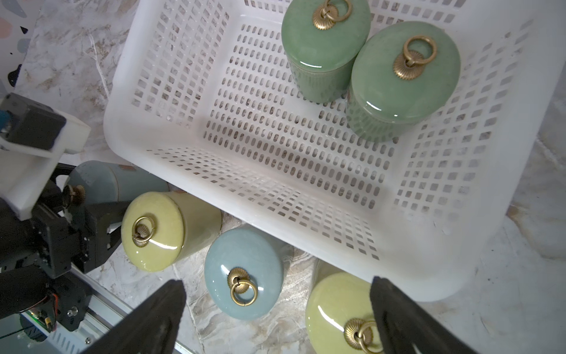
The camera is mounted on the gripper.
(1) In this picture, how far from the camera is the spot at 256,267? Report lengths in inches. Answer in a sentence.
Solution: The camera is separated from the spot at 256,267 by 7.0in.
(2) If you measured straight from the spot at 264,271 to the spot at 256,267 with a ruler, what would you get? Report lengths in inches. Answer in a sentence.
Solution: A straight line from the spot at 264,271 to the spot at 256,267 would be 0.3in long.
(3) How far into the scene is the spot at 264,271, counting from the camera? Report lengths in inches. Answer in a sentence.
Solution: The spot at 264,271 sits 7.0in from the camera.
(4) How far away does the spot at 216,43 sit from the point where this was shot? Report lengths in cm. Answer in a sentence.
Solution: In camera coordinates, the spot at 216,43 has a depth of 27.5cm.
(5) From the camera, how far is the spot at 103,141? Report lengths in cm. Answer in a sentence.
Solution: The spot at 103,141 appears at a camera distance of 34.2cm.
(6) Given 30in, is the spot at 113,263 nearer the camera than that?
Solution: Yes.
